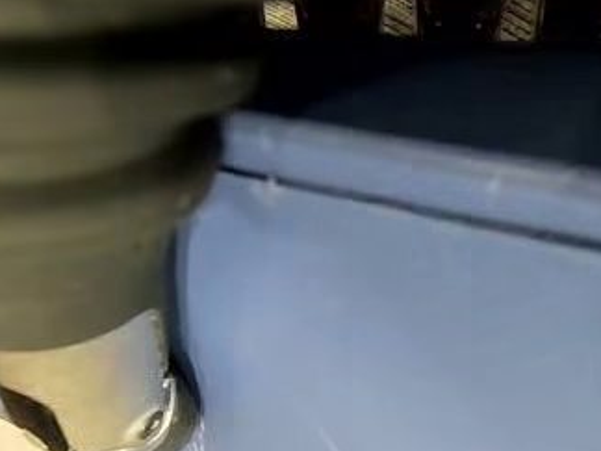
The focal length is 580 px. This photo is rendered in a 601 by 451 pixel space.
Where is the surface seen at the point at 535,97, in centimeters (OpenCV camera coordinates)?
(2.9, -1.6, 7.4)

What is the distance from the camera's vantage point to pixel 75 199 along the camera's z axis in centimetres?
6.7

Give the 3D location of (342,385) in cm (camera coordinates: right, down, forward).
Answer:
(0.6, 2.3, 8.4)

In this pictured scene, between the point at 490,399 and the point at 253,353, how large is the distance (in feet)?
0.119

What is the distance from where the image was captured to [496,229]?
0.204 ft

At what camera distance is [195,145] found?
7.2 cm

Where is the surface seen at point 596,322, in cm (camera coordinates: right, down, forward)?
(3.2, 1.0, 6.1)

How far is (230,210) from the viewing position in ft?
0.261

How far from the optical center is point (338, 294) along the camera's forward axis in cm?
7.6

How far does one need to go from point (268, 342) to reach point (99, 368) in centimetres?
2.5

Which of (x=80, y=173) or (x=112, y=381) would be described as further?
(x=112, y=381)

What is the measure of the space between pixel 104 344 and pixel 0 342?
0.013 m

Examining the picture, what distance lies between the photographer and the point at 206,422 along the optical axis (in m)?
0.102

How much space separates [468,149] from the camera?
0.206ft

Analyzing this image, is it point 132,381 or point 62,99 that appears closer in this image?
point 62,99

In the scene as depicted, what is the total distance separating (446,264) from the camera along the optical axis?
6.7 centimetres

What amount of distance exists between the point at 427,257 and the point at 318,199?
0.015 meters

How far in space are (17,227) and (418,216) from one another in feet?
0.146

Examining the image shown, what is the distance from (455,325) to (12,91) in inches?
2.13

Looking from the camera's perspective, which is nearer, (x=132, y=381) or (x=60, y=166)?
(x=60, y=166)

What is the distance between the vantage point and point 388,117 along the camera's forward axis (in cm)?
7.0
